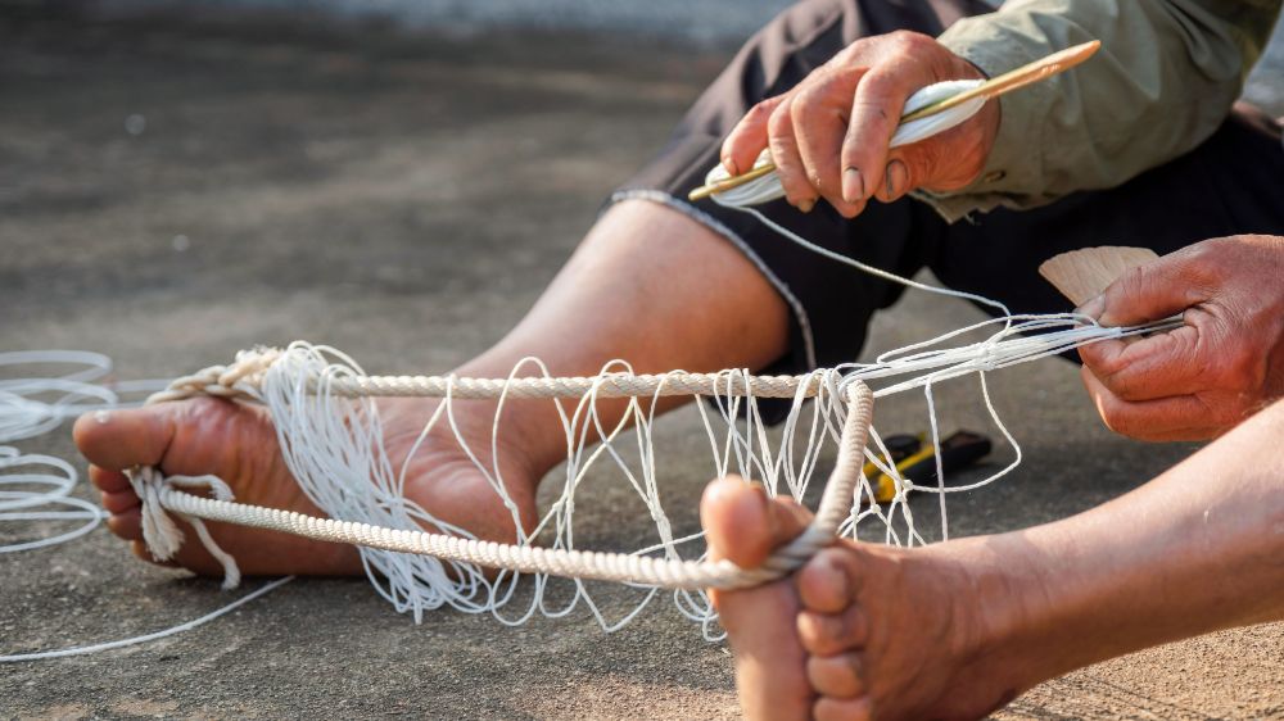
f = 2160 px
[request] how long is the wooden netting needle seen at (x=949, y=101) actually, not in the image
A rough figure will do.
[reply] approximately 23 centimetres
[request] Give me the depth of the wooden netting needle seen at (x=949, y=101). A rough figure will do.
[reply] approximately 115 centimetres
